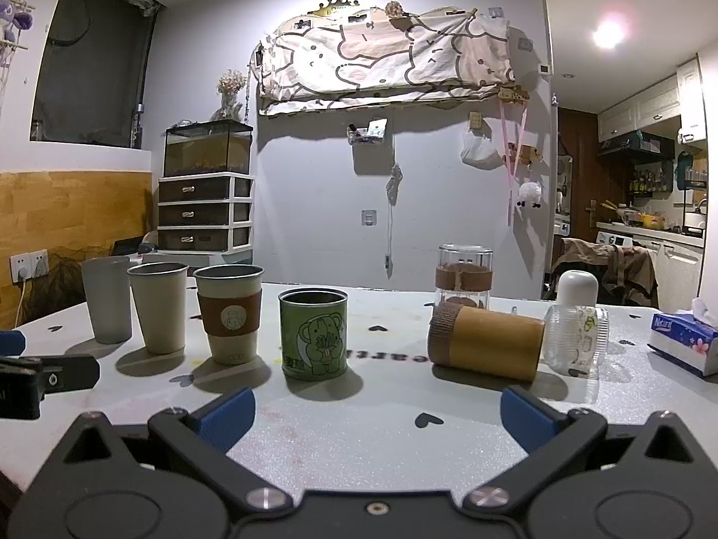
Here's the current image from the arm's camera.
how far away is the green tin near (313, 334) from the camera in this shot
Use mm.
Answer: 368
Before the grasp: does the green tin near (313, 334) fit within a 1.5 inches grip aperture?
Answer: no
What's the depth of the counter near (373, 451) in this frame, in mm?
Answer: 267
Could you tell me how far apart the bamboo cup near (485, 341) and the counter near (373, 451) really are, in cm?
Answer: 17.0
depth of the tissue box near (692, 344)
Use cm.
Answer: 36.6
